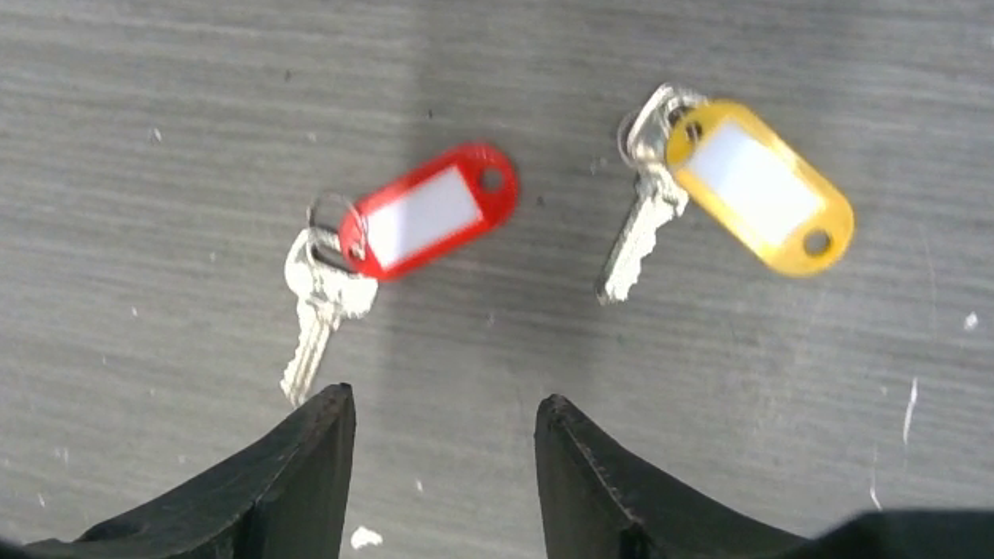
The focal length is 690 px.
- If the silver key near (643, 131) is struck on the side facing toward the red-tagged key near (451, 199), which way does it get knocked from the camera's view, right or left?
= right
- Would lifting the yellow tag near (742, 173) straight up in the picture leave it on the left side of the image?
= no
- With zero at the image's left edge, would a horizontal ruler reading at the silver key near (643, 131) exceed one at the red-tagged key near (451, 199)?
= yes
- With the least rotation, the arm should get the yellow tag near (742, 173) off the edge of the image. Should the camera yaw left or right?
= left
